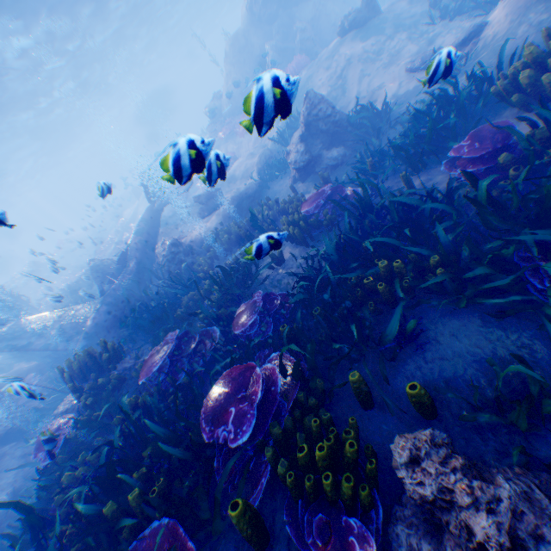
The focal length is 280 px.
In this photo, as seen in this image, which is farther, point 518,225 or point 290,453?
point 518,225

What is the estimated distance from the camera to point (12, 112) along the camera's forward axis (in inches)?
906

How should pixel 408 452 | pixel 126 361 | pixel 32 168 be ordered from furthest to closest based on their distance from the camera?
pixel 32 168
pixel 126 361
pixel 408 452

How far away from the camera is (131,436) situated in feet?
14.0

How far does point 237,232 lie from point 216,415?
7.12m

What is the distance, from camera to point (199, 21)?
41062mm

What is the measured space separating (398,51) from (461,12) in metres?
2.47

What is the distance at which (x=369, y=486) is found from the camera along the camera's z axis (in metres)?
2.71

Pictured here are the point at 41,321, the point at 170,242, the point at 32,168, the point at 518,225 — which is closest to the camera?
the point at 518,225

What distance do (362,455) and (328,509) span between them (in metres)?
0.79

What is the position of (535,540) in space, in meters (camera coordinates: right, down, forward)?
(1.70, 1.73, 1.80)

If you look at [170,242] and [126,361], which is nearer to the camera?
[126,361]

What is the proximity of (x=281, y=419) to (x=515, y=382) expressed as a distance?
2662 millimetres

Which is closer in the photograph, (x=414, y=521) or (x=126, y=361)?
(x=414, y=521)

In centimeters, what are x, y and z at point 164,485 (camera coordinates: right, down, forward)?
(-129, 244, 321)

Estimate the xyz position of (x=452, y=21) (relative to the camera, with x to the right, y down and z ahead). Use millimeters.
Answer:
(6858, -9862, 10680)

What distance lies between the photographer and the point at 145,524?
2.89 m

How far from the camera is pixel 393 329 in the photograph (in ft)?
12.2

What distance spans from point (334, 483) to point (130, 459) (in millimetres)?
2891

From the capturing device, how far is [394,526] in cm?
259

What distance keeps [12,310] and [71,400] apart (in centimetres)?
1096

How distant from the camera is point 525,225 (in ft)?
11.5

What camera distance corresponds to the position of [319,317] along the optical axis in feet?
14.4
